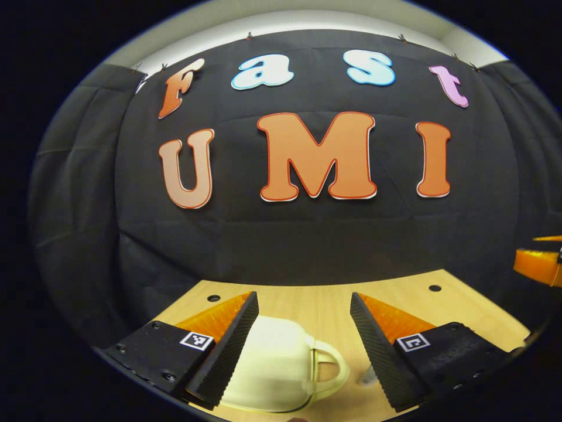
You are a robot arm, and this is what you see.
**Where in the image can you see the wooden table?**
(312, 307)

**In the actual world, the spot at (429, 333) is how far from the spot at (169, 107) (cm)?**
97.6 cm

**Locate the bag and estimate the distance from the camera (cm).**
I don't see the bag anywhere in the frame.

